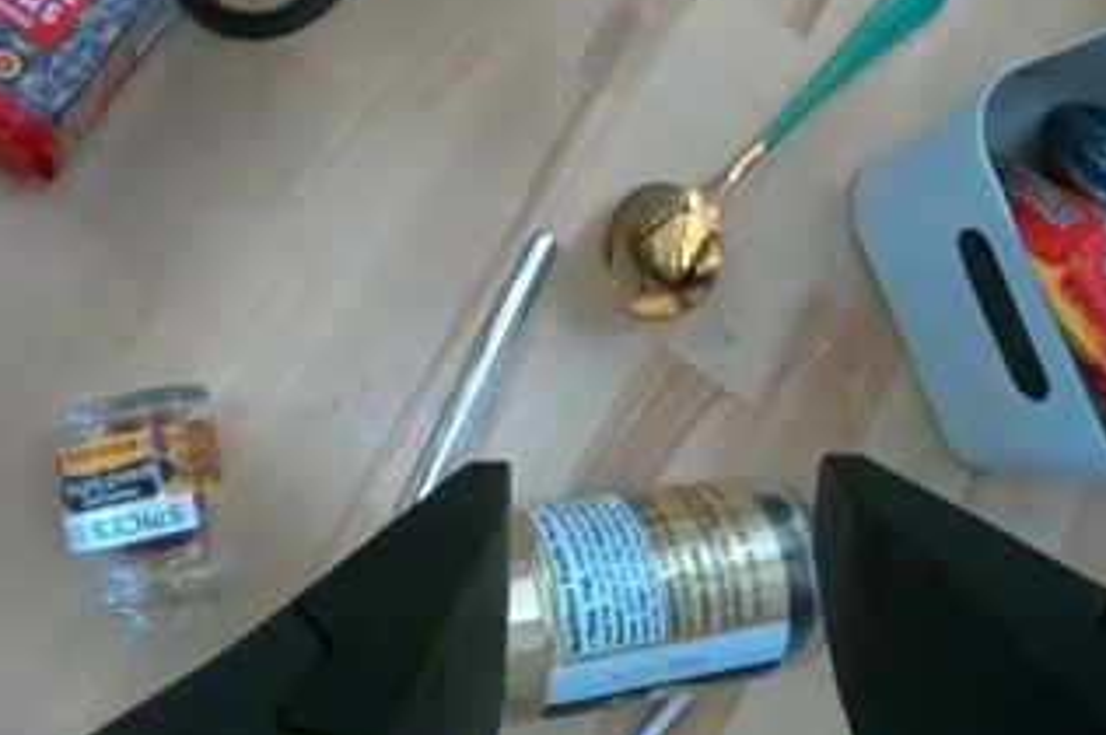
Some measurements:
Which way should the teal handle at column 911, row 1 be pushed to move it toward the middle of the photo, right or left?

left

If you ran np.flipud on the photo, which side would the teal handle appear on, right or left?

right

